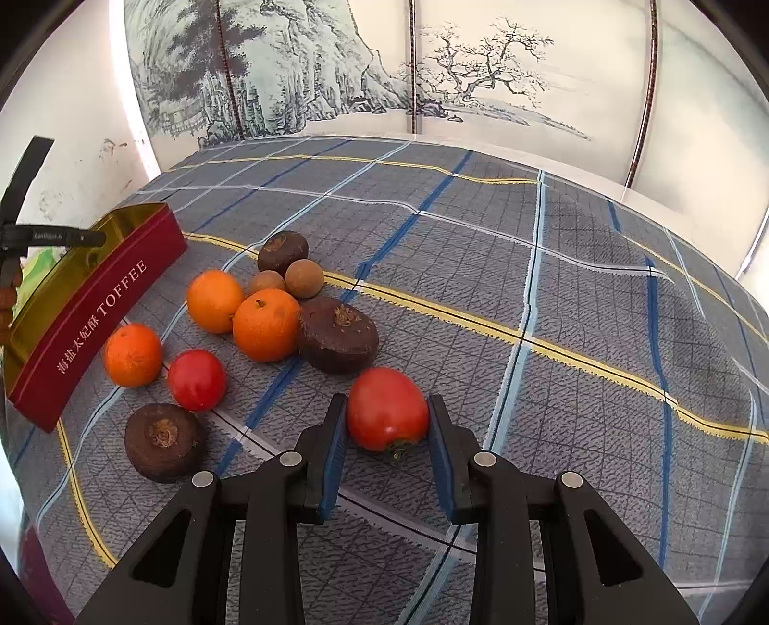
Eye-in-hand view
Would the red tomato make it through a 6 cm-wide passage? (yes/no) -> yes
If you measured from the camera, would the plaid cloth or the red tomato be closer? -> the red tomato
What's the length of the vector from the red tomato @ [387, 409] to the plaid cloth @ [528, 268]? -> 15.3 cm
